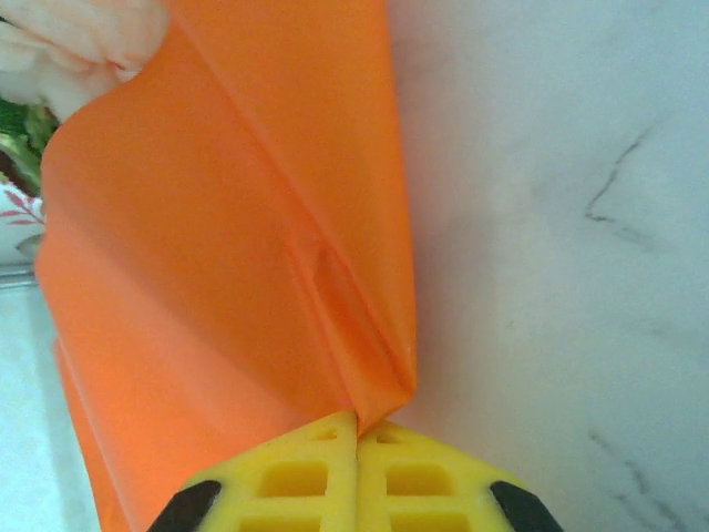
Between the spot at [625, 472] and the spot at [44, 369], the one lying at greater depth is the spot at [44, 369].
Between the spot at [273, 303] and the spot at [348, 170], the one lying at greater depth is the spot at [273, 303].
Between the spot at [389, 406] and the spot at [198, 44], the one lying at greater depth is the spot at [198, 44].
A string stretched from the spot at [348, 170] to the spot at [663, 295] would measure 5.9 centimetres.
